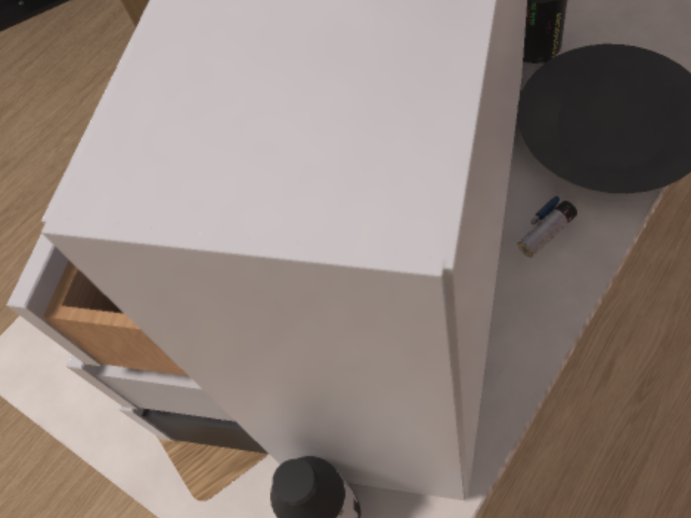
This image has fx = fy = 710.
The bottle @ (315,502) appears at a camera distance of 51.5 cm.
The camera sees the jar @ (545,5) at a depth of 76.1 cm.
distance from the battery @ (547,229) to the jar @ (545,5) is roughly 25.6 cm
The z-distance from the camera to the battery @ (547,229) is 70.4 cm.
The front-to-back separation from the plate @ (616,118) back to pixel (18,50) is 160.0 cm.
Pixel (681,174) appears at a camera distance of 70.7 cm.
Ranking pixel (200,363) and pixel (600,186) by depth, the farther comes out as pixel (600,186).
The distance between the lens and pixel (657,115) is 77.1 cm.
